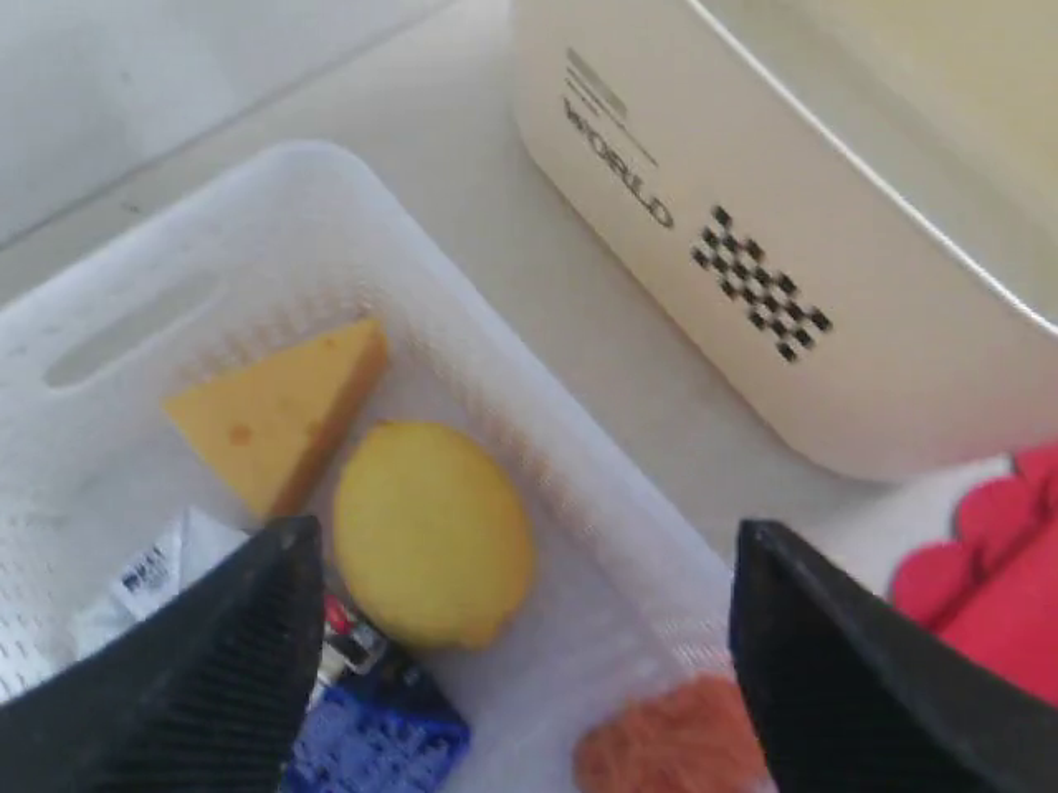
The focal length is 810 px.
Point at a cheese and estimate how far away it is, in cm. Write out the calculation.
Location: (271, 422)
Edge pixels: (268, 355), (315, 481)
Apparent size = √((315 - 268)² + (481 - 355)²) = 134 px
True size ≈ 4.2 cm
Depth = focal length × true size / apparent size = 810 × 4.2 / 134 = 25.4 cm
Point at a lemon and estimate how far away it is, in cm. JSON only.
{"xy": [433, 531], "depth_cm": 21.8}
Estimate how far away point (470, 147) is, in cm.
32.3
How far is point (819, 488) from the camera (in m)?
0.282
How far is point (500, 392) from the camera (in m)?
0.226
